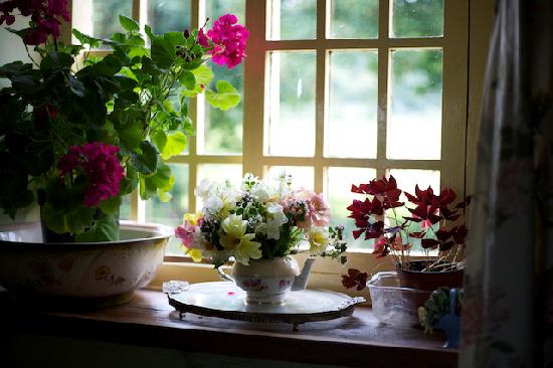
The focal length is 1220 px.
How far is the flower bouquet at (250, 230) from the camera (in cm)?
264.5
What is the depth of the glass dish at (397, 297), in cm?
258.6
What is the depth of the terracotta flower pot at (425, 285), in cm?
254.9
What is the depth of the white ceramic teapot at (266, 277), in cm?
264.4
